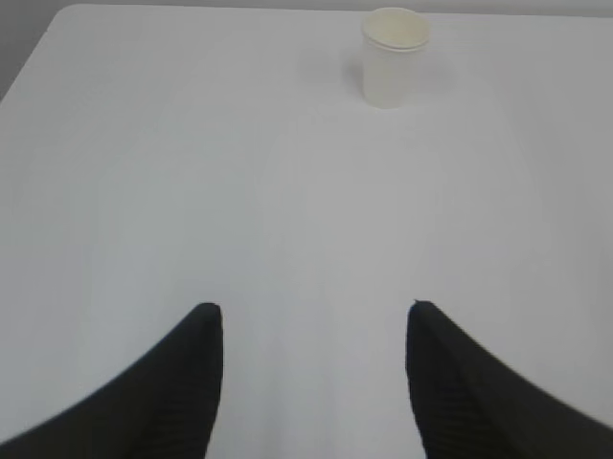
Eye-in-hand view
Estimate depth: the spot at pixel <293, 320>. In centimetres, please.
37.3 centimetres.
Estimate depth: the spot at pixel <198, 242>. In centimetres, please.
41.6 centimetres.
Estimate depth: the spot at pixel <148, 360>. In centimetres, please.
9.2 centimetres.
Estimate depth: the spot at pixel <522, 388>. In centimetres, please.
8.1 centimetres.
